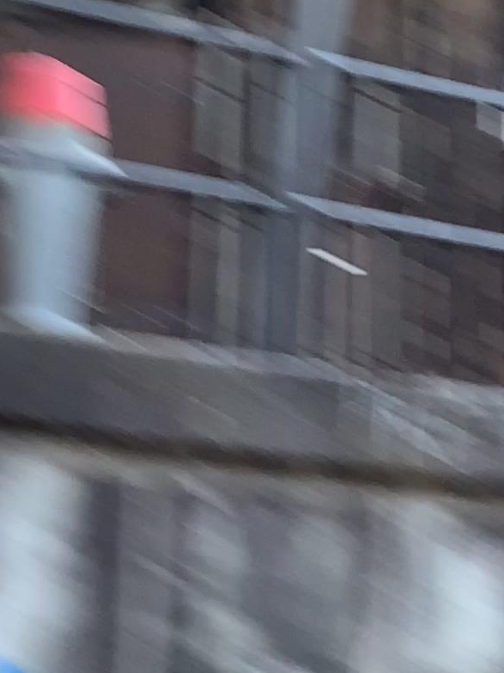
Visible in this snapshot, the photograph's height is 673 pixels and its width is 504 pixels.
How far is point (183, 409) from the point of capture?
2360 mm

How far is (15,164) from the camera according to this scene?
3.23 meters

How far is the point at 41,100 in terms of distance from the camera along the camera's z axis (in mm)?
3390

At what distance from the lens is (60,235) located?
337 centimetres

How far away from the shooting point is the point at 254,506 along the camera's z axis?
2457 mm

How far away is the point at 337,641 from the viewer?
2.51m

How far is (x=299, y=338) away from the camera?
2.69 m

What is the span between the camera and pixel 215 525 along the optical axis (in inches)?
95.4

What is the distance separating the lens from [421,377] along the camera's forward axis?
2.66 meters
